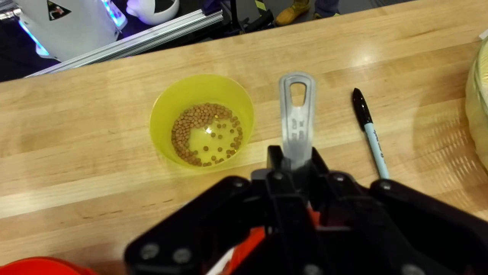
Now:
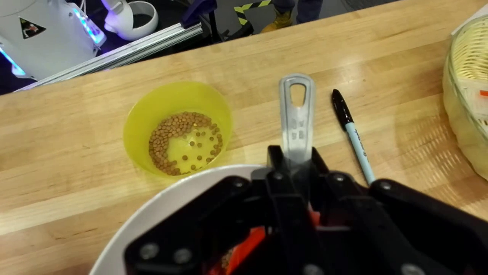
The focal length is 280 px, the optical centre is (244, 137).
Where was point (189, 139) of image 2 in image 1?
[210, 130]
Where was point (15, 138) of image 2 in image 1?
[44, 120]
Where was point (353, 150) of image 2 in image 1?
[370, 150]
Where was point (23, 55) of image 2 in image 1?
[48, 35]
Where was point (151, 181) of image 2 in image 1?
[173, 169]
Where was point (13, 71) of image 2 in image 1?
[37, 51]
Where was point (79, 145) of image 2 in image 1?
[104, 130]
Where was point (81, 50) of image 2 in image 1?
[104, 34]
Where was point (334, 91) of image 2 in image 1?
[355, 89]
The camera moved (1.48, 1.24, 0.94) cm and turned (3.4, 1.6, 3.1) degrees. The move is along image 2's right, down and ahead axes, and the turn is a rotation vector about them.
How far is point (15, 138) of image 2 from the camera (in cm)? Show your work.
Match in image 1: (44, 120)
Lens distortion: small
With the camera's turn undone = (44, 120) rotated by (-3.4, -1.6, -3.1) degrees = (32, 148)
Shift in x = 32 - 15 = 17 px
Pixels from centre = 32 - 244 = -212 px
Depth = (focal length * move right - pixels from centre * move ahead) / shift = (280 * 1.48 - (-212) * 0.94) / 17 = (414.4 - (-199.28)) / 17 = 613.68 / 17 = 36.1 cm
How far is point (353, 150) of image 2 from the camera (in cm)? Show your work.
Match in image 1: (370, 150)
Lens distortion: small
With the camera's turn undone = (370, 150) rotated by (-3.4, -1.6, -3.1) degrees = (362, 160)
Shift in y = 160 - 150 = 10 px
Pixels from centre = 160 - 137 = 23 px
Depth = (focal length * move down - pixels from centre * move ahead) / shift = (280 * 1.24 - 23 * 0.94) / 10 = (347.2 - 21.62) / 10 = 325.58 / 10 = 32.6 cm
